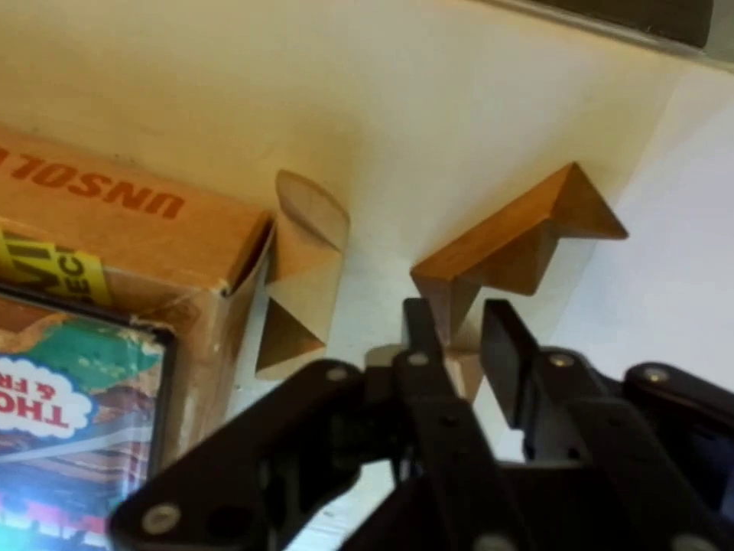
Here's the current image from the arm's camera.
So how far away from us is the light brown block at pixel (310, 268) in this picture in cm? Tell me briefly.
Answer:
17 centimeters or so.
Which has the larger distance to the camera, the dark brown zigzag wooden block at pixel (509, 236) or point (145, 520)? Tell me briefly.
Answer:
Farther: the dark brown zigzag wooden block at pixel (509, 236)
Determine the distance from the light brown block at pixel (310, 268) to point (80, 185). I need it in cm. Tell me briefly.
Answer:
About 7 centimeters.
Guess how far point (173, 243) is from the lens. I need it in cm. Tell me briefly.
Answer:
I'd say 15 centimeters.
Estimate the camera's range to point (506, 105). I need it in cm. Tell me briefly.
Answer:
About 16 centimeters.
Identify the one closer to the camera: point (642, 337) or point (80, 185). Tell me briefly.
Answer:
The nearer one is point (80, 185).
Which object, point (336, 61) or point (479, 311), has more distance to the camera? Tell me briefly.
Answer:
Point (479, 311), it's more distant.
